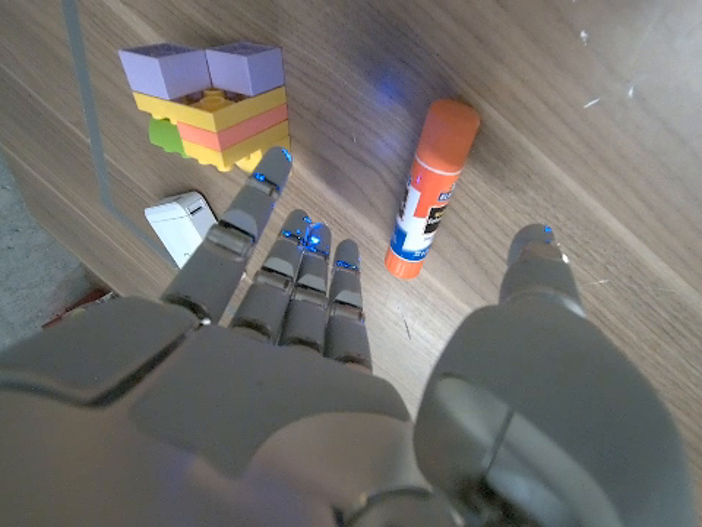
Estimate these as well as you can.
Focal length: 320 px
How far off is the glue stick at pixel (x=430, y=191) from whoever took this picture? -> 18.0 cm
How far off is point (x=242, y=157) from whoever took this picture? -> 20.5 cm
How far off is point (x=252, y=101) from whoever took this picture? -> 20.0 cm
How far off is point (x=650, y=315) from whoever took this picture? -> 17.9 cm
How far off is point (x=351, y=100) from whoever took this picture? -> 20.1 cm
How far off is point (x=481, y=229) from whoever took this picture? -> 20.3 cm
